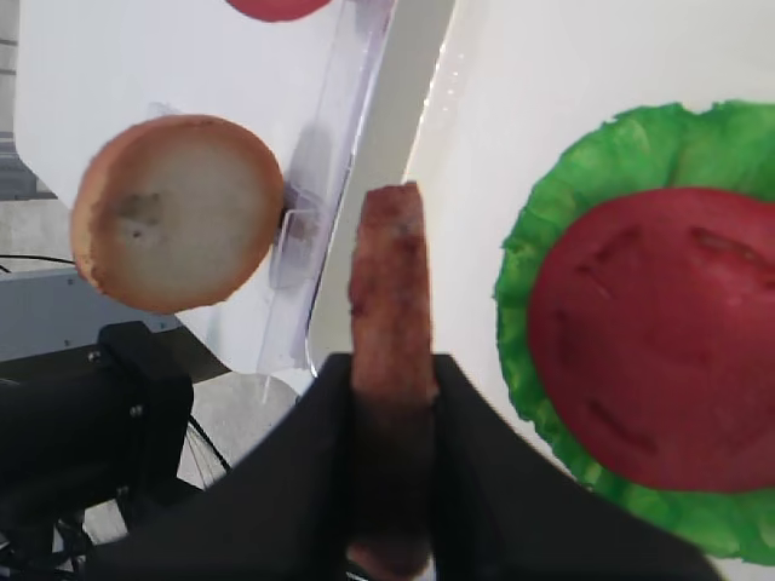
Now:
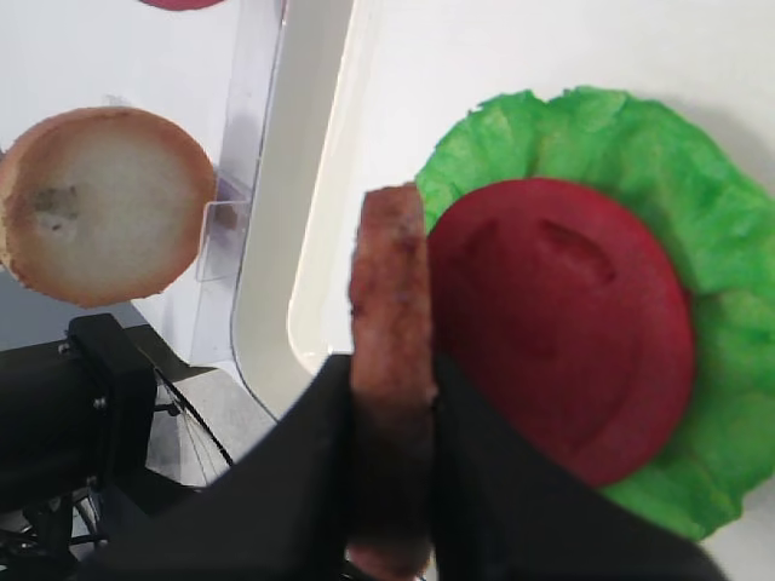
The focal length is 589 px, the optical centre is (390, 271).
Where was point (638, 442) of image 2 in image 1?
out of view
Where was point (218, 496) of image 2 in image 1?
on the gripper
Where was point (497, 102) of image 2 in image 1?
[636, 113]
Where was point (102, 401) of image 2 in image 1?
[138, 408]
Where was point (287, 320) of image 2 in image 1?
hidden
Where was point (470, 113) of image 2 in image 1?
[604, 124]
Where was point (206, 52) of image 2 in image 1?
[273, 62]
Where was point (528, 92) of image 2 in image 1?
[677, 105]
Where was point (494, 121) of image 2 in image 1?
[628, 132]
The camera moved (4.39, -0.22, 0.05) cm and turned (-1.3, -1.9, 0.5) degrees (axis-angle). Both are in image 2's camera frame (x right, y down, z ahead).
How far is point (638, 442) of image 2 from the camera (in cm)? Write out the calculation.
Same point in image 1: out of view, so can't triangulate
Depth by eye ≈ 13.3 cm
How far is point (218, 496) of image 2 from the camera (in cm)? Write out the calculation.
Same point in image 1: it moves with the camera, so can't triangulate
Depth by eye ≈ 6.9 cm
